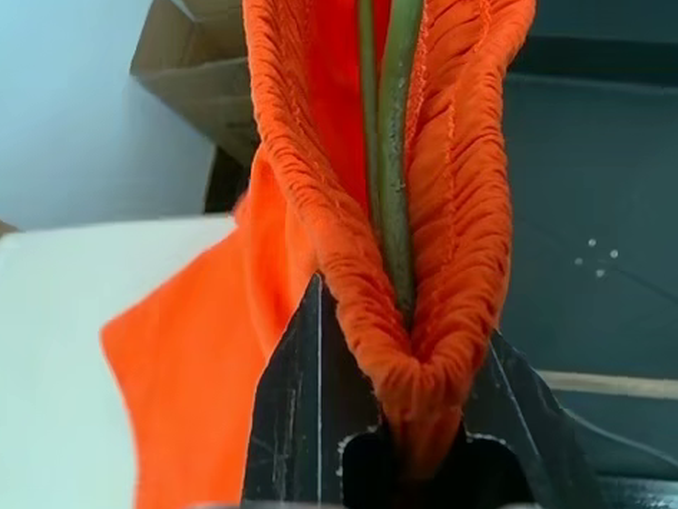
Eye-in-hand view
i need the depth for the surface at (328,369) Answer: 6.3 cm.
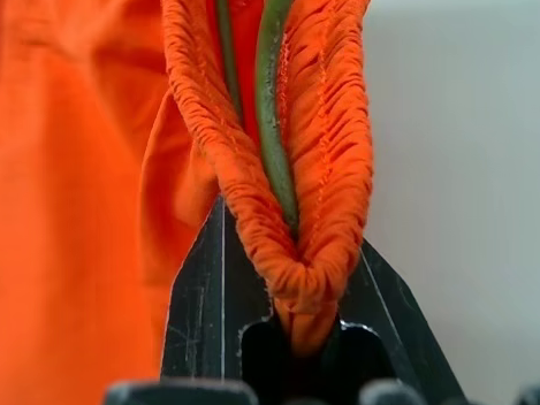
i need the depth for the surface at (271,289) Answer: 6.1 cm.
